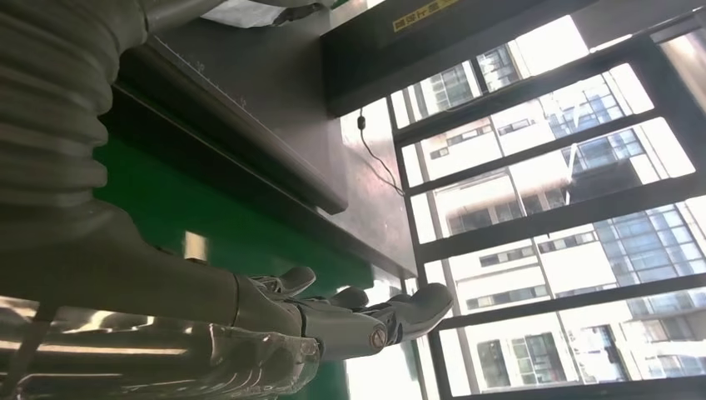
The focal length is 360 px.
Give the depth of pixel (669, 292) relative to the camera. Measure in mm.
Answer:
About 2011 millimetres.
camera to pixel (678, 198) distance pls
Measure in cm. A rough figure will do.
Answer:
About 212 centimetres.
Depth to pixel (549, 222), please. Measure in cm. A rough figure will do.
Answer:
About 237 centimetres.
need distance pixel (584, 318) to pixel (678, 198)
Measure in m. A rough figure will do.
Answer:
About 0.91 metres.
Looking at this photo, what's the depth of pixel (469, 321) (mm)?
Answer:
About 2422 millimetres.
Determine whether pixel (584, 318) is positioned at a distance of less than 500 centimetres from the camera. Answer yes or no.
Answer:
Yes.
